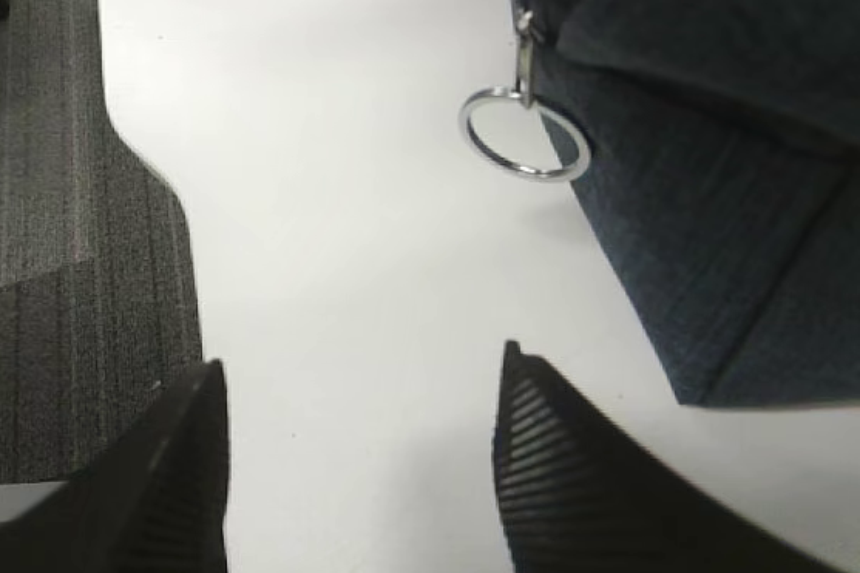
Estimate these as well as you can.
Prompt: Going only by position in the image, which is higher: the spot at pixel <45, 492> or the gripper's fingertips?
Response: the gripper's fingertips

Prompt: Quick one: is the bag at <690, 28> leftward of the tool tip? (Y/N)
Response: N

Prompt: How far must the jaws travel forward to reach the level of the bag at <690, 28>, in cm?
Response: 1.4 cm

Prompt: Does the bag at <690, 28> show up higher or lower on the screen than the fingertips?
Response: higher

